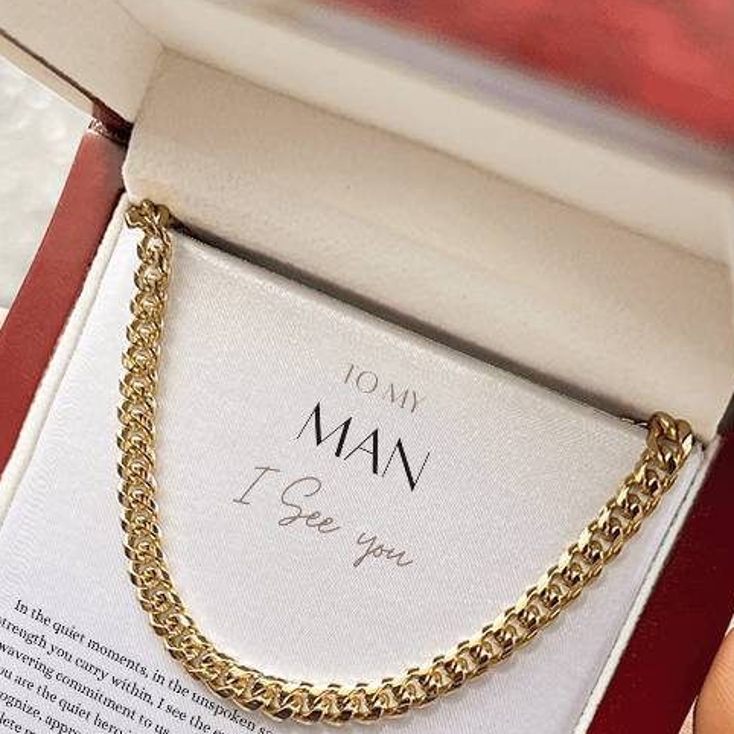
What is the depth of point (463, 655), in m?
0.308
